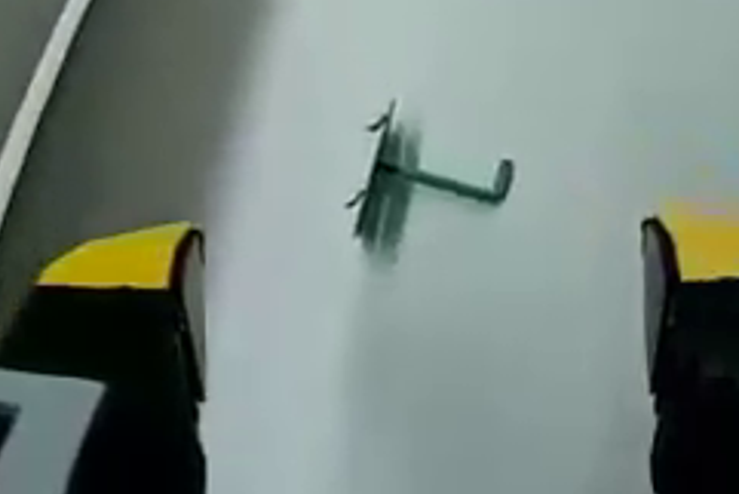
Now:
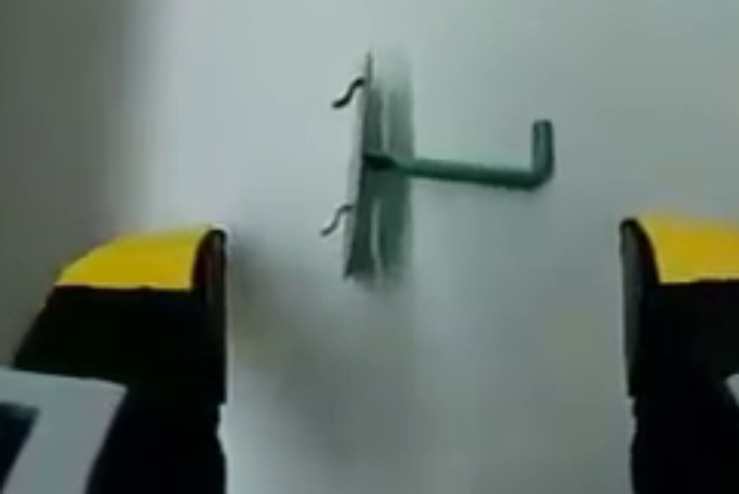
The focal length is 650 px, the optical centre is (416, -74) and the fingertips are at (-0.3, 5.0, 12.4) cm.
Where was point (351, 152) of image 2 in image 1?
[372, 160]
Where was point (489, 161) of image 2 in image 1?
[466, 180]
